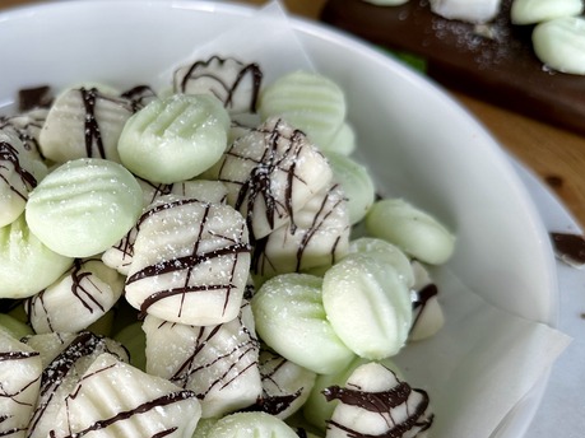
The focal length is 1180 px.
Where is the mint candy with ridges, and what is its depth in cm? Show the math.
Pixel: (124, 427)
Opposite edges: (55, 423), (193, 430)
Apparent size = sqrt((193 - 55)^2 + (430 - 423)^2) = 138 px
Physical size: about 2.5 cm
Depth = focal length * physical size / apparent size = 1180 * 2.5 / 138 = 21.4 cm
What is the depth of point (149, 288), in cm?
22.5
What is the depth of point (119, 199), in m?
0.228
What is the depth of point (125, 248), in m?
0.234
